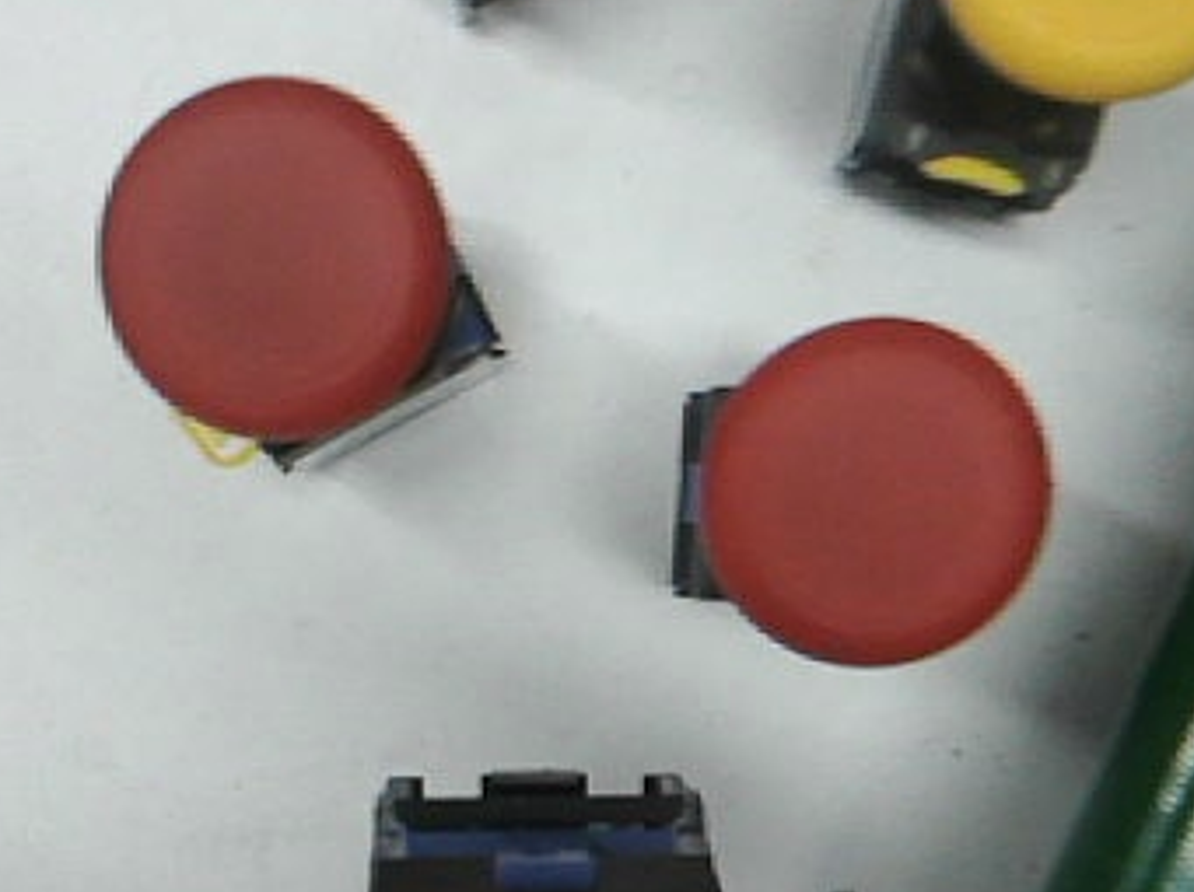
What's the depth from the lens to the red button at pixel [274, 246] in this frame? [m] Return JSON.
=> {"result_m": 0.186}
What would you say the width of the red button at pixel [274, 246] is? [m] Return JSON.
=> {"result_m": 0.038}
